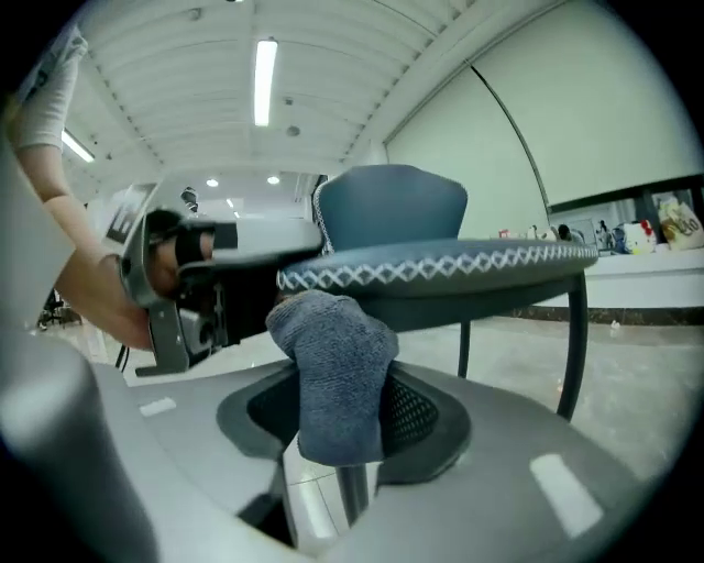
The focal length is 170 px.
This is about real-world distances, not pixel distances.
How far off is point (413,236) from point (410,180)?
21 centimetres
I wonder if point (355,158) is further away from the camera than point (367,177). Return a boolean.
true
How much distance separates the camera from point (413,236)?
45 centimetres
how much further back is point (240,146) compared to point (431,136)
64 centimetres
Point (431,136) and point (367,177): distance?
202 centimetres
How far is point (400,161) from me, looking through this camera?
213 centimetres
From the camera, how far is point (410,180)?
49 centimetres
